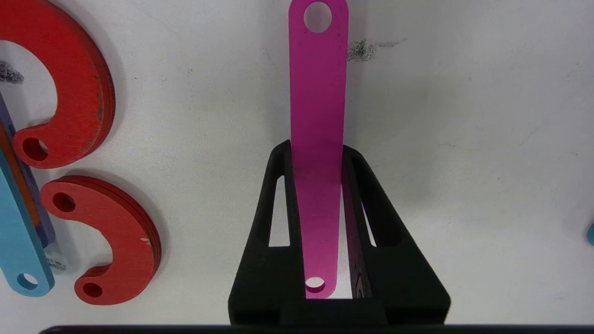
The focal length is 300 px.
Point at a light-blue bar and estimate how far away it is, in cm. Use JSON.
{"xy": [18, 232], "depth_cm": 13.2}
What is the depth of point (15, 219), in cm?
12.9
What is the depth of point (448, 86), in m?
0.116
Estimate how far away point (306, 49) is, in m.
0.094
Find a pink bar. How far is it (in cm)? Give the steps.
Pixel: (318, 93)
Opposite edges: (291, 148), (342, 148)
Size in the image = 342 - 291 = 51 px
Actual size ~ 1.8 cm
Distance from the camera = focal length * actual size / size in the image = 300 * 1.8 / 51 = 10.6 cm
